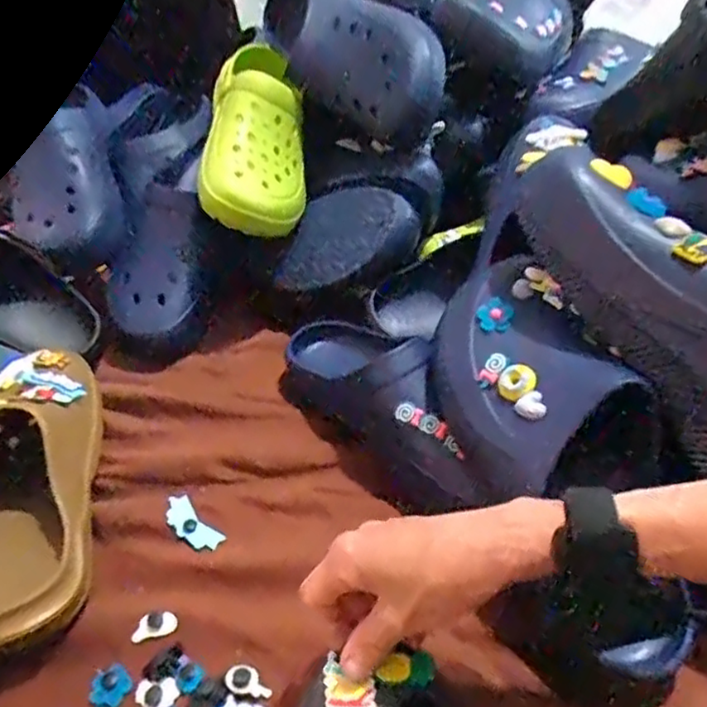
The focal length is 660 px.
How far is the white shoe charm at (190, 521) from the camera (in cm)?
52.5
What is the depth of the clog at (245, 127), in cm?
71.3
